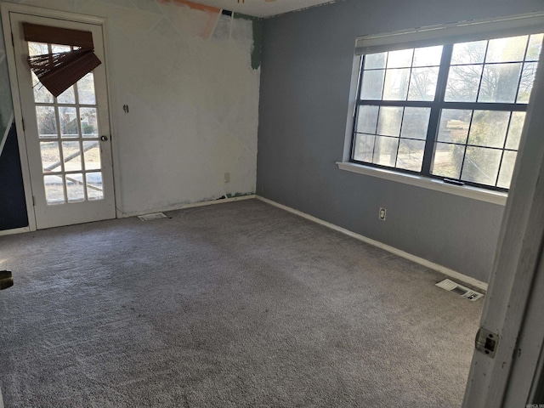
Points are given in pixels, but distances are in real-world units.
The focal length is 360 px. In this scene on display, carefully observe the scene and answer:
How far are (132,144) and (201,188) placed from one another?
105 cm

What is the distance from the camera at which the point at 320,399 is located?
170 centimetres

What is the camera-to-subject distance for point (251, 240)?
3631 mm

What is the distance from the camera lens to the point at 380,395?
1.74m

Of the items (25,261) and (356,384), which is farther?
(25,261)

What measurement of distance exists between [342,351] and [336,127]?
2487 mm

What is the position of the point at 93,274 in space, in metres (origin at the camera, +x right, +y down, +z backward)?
(-1.41, 0.56, -2.81)

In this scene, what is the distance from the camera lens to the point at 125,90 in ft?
12.5

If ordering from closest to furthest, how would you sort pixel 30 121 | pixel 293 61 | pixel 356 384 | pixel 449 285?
1. pixel 356 384
2. pixel 449 285
3. pixel 30 121
4. pixel 293 61

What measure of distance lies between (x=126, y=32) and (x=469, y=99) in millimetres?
3334

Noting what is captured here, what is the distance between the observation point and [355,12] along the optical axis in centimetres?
345

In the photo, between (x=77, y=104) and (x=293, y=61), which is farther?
(x=293, y=61)

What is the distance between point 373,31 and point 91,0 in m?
2.72

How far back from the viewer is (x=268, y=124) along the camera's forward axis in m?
4.79

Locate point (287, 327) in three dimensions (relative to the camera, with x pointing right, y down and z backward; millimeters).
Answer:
(99, 779, -2236)

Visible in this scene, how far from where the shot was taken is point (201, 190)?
15.3 feet

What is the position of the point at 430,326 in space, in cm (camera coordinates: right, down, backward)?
(103, 80, -231)

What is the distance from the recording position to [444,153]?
3.06 metres

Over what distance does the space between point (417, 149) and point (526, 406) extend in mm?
2948

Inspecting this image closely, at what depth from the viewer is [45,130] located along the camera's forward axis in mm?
3445

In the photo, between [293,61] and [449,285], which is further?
[293,61]

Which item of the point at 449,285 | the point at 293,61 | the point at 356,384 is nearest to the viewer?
the point at 356,384

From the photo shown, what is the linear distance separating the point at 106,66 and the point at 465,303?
3.90 meters
